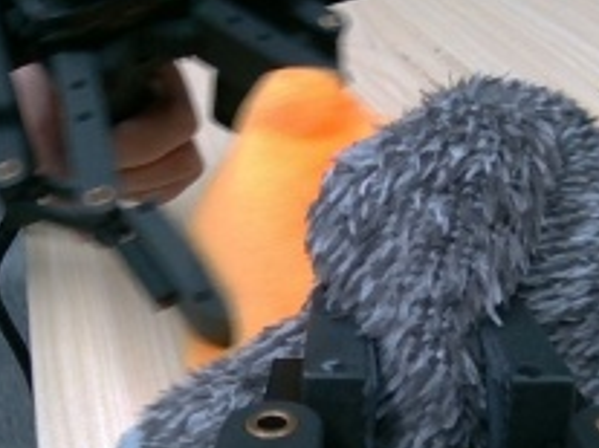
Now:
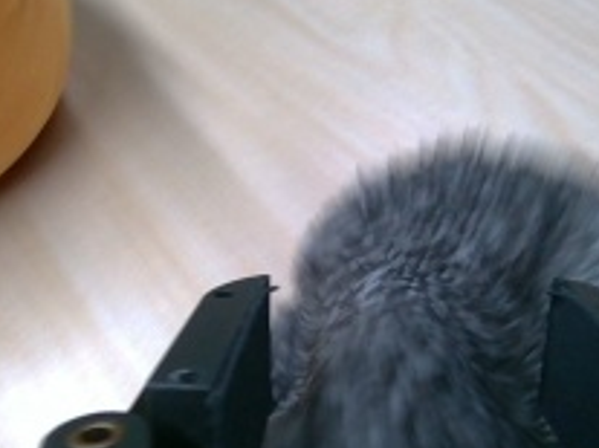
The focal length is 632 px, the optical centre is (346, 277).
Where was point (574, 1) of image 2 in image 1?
out of view
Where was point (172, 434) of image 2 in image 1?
on the gripper
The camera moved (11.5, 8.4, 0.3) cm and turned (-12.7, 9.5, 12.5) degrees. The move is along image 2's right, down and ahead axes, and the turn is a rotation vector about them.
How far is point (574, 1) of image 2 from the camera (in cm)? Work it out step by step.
Match in image 1: out of view, so can't triangulate
Estimated depth ≈ 22.4 cm
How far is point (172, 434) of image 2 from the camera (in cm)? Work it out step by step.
Match in image 1: it moves with the camera, so can't triangulate
Estimated depth ≈ 7.1 cm
